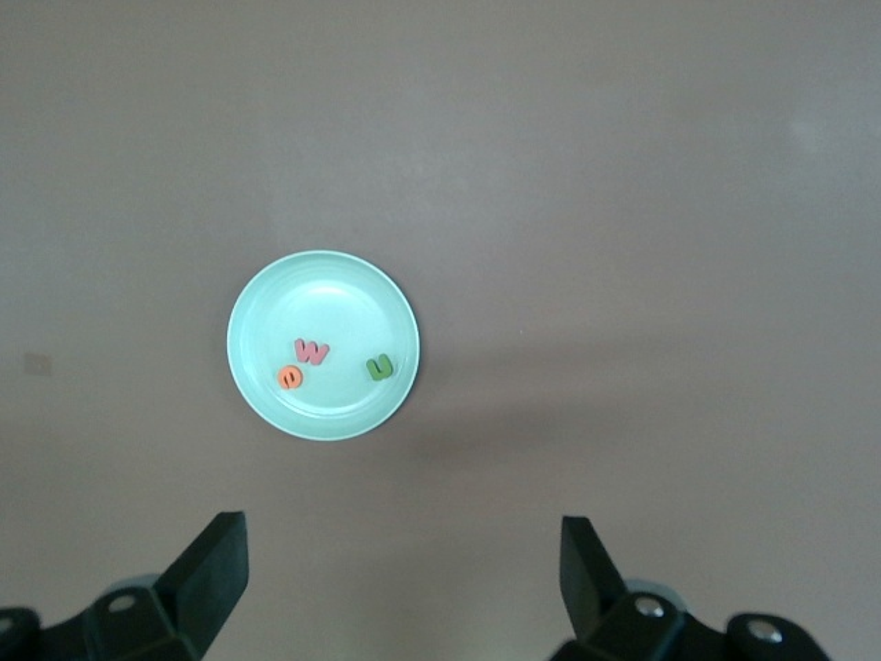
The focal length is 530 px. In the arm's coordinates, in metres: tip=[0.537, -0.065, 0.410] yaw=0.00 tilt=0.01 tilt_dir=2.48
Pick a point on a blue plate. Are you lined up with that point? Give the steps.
Blue plate: at (322, 336)
Going straight down, the gripper lands at: (432, 346)
Gap right in the image ≈ -0.116 m
Gap up in the image ≈ 0.012 m
Image right, in the arm's axes = (cos(yaw), sin(yaw)) = (cos(0.00), sin(0.00)) = (1.000, 0.000)
Image up, in the arm's axes = (-sin(yaw), cos(yaw)) = (0.000, 1.000)
Move = gap right × image right + gap up × image up = -0.116 × (1.000, 0.000) + 0.012 × (0.000, 1.000) = (-0.116, 0.012) m
Goal = tip + move = (0.537, -0.065) + (-0.116, 0.012) = (0.421, -0.053) m
Length of the move = √((-0.116)² + 0.012²) = 0.117 m
Lined up (within 0.02 m)? 0.117 ≥ 0.02, so no
